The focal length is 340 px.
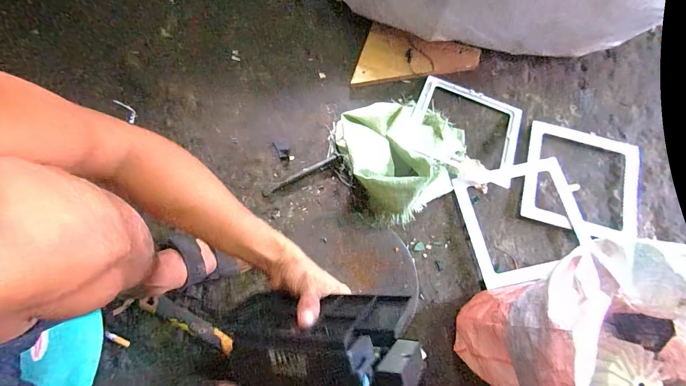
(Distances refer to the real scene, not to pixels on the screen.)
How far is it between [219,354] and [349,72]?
60.6cm

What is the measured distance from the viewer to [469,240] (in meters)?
0.664

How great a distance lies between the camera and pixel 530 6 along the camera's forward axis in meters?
0.642

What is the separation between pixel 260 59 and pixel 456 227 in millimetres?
566

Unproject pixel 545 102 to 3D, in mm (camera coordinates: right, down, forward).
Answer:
(451, -202, 758)

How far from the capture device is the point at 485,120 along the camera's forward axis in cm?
73.2

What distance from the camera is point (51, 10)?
2.674 ft

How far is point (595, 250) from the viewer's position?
0.411m

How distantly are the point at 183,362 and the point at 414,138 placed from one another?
577mm

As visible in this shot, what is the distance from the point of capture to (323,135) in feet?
2.376

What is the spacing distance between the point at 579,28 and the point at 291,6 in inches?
24.13

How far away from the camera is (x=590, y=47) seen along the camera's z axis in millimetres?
723

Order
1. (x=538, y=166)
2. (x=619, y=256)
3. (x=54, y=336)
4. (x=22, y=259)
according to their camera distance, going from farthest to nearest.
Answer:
(x=538, y=166), (x=54, y=336), (x=619, y=256), (x=22, y=259)

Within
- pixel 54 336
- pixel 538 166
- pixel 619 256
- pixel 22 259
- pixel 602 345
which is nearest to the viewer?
pixel 22 259

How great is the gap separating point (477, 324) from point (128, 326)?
596 millimetres

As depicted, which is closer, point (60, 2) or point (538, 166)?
point (538, 166)

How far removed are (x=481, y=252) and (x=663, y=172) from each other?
0.448 m

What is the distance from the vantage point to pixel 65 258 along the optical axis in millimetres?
190

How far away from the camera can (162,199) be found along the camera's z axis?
1.141 feet

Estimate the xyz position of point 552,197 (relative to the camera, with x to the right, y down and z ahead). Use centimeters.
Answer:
(42.9, 0.8, 69.7)

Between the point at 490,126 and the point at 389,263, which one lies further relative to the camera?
the point at 490,126

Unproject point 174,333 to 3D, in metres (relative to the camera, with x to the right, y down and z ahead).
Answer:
(-0.298, 0.248, 0.602)

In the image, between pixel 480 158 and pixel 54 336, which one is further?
pixel 480 158
